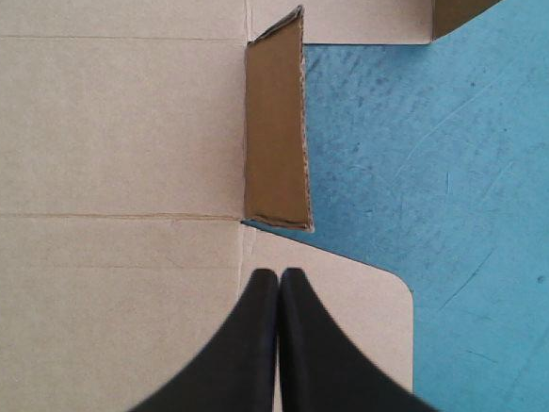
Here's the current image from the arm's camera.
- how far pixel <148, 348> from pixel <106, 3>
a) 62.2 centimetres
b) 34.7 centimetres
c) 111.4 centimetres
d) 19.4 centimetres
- d
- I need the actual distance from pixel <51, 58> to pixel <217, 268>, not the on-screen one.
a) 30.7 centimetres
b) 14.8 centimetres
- b
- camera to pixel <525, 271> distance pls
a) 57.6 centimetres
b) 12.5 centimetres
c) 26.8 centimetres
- c
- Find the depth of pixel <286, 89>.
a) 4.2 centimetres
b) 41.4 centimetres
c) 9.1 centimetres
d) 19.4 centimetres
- d
